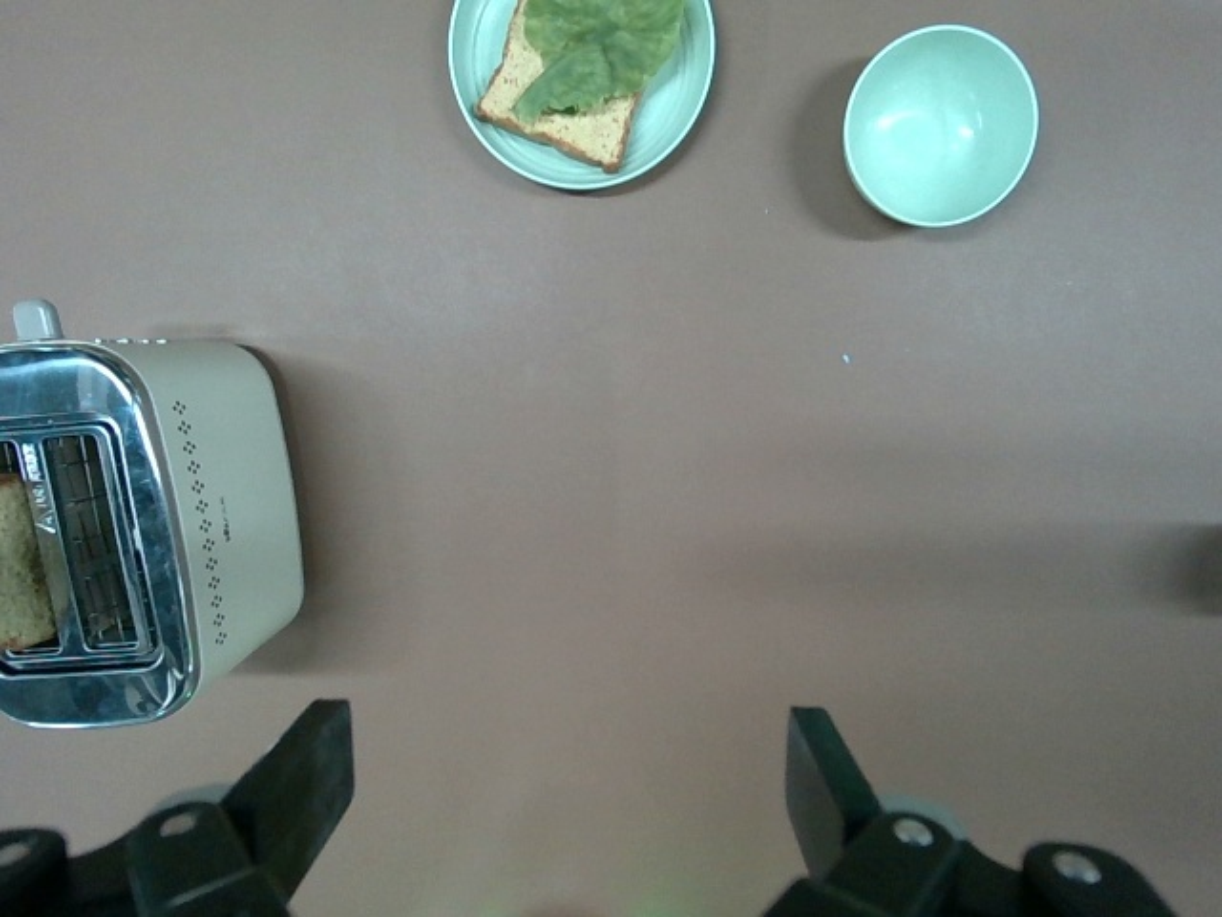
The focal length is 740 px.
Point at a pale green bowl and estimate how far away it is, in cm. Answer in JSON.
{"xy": [944, 109], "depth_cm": 54.6}
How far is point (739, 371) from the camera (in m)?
0.60
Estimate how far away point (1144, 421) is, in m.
0.59
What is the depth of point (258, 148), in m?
0.59
